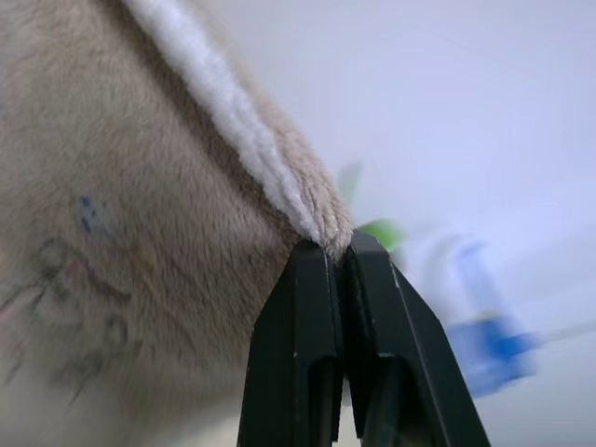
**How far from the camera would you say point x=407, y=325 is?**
6.4 cm.

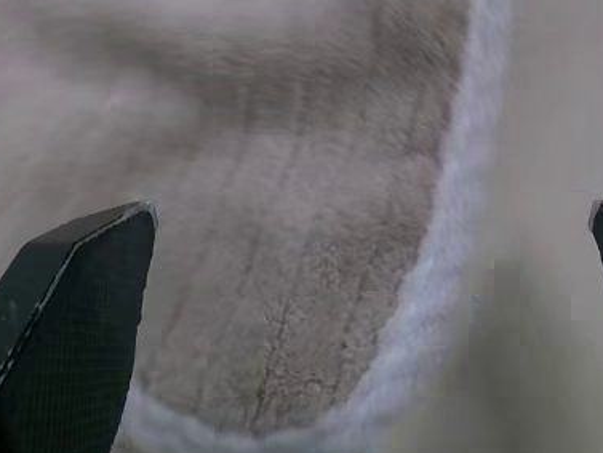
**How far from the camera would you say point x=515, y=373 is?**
10.5 cm.

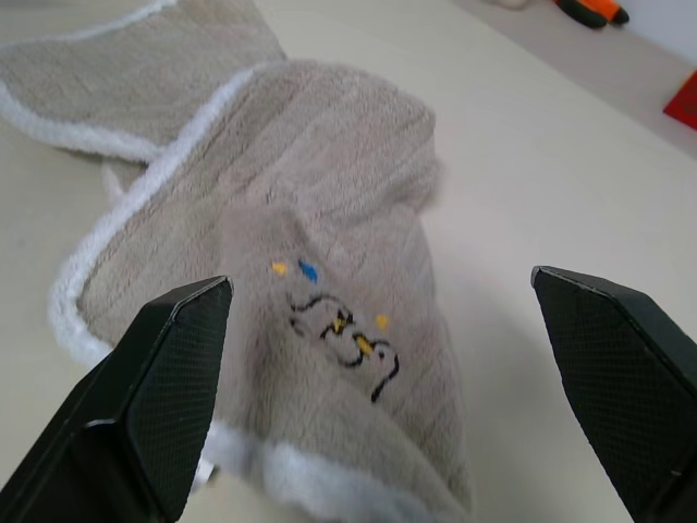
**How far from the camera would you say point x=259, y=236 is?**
16.8 cm.

